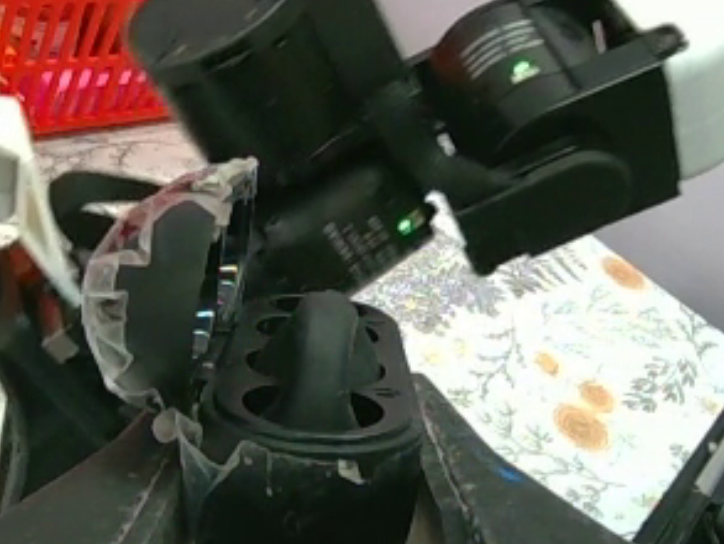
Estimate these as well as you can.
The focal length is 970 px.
Which is more close to camera, the point at column 159, row 216 or the point at column 483, row 293? That would be the point at column 159, row 216.
Say whether the point at column 596, row 260 is located less than 1 m from the camera that shot this. Yes.
The point at column 285, row 6 is how far from the point at column 483, row 293? Round it. It's about 0.46 m.
The point at column 233, row 208 is how far from the camera? Round it. It's roughly 0.11 m from the lens.
Quick one: depth of the point at column 463, row 307? Round it. Close to 0.68 m.
Say which is more distant from the camera: the point at column 315, row 451 or the point at column 285, row 6. The point at column 285, row 6 is more distant.
